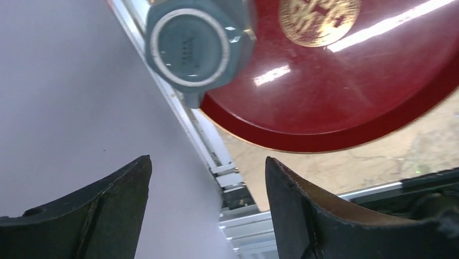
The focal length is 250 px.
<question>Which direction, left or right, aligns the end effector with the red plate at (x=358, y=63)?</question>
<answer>right</answer>
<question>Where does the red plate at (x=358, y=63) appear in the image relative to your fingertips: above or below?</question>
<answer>above</answer>
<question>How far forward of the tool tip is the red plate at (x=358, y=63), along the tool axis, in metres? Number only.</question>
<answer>0.131</answer>
